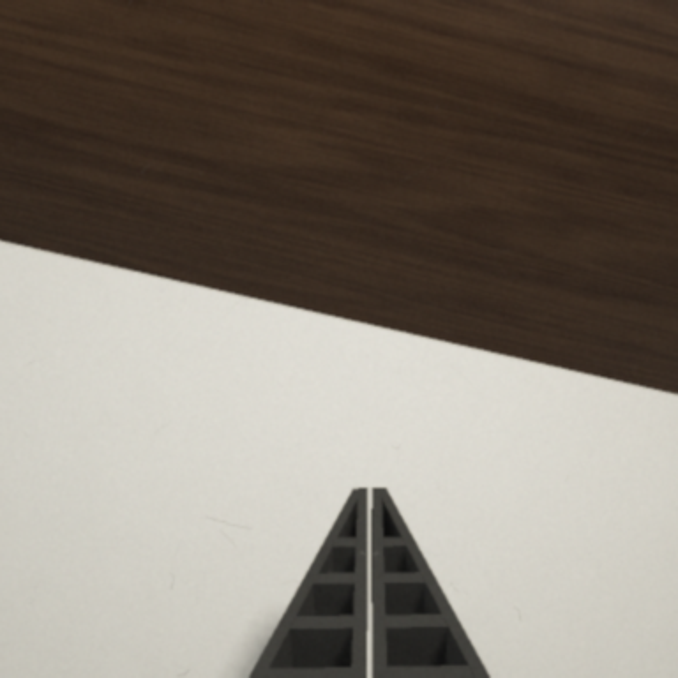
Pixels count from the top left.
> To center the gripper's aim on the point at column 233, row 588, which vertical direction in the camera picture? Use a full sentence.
To point straight at the point at column 233, row 588, the robot's hand shifts in its camera picture down.
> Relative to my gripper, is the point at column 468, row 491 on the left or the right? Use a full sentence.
To center on the point at column 468, row 491, the arm must translate right.
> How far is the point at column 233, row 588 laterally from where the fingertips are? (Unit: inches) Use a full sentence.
I need to move sideways to line up with the point at column 233, row 588, and the move is 2.4 inches to the left.
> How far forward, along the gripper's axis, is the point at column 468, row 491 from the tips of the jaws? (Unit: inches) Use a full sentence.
Ignoring sideways offset, the point at column 468, row 491 is ahead of the fingertips along the tool axis by 3.2 inches.
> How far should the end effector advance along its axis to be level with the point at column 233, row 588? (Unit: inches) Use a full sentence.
The axial distance from the jaws to the point at column 233, row 588 is 1.8 inches.
